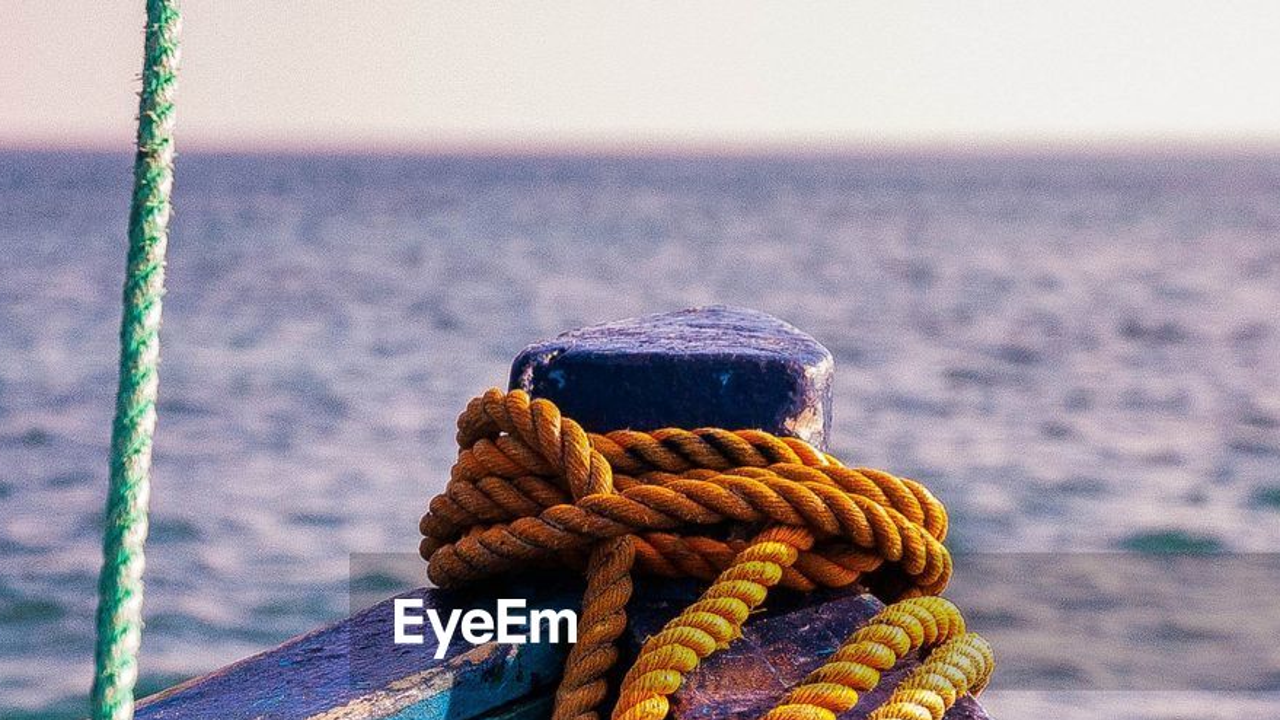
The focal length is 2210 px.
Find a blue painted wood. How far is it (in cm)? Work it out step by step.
Position in the image: (688, 373)
Edge pixels: (516, 369), (829, 378)
Size in pixels = √((829 - 516)² + (378 - 369)²) = 313 px
Real size ≈ 14.0 cm
Distance from the camera = focal length × real size / size in pixels = 2210 × 14.0 / 313 = 98.8 cm
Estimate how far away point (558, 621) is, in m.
0.948
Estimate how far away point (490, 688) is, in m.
0.928
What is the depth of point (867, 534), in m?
0.919
